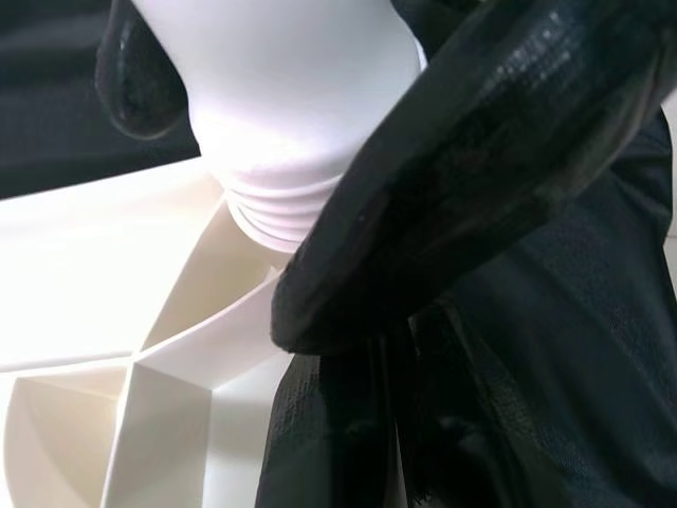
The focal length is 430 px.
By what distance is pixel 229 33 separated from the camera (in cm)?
6.0

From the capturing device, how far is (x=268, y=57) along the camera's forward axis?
2.56 inches

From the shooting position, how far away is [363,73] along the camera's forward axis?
0.213 feet

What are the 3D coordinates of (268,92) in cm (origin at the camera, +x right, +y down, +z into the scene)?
(-1.1, -2.4, 6.5)

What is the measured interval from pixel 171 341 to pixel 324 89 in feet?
0.274

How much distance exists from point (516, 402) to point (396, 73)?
0.051m

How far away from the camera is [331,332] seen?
0.060 metres

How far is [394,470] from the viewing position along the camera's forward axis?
0.204 feet

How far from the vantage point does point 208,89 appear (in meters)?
0.070

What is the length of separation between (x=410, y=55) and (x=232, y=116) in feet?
0.097

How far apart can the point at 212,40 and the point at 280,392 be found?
0.053m

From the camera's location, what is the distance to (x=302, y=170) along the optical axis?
0.220 ft

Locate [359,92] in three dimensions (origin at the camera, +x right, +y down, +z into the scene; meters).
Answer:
(0.003, -0.024, 0.065)

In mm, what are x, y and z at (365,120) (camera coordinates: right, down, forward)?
(4, -20, 66)

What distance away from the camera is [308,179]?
6.7 cm

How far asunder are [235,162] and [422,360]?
0.044 meters

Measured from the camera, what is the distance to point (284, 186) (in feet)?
0.231
